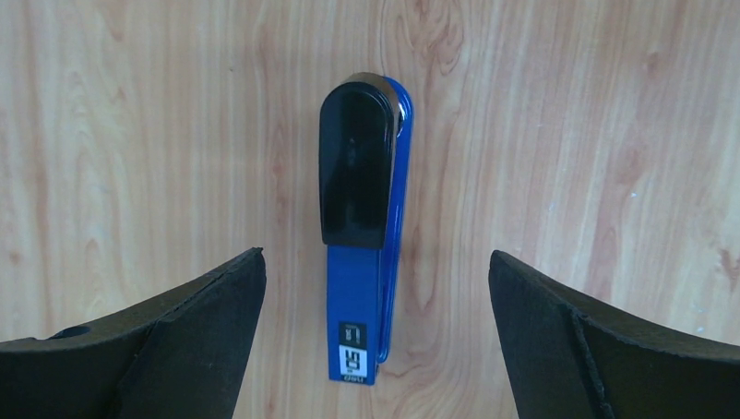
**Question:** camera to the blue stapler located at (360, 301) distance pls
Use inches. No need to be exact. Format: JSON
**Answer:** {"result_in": 7}

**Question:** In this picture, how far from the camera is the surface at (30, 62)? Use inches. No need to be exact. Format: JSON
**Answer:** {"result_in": 9}

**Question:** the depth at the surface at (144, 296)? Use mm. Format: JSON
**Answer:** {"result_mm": 241}

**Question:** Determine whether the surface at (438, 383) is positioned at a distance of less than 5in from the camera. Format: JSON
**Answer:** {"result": false}

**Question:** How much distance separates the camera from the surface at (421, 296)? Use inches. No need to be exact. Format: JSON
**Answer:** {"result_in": 9}

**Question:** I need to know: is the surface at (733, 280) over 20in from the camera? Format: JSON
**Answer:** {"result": false}

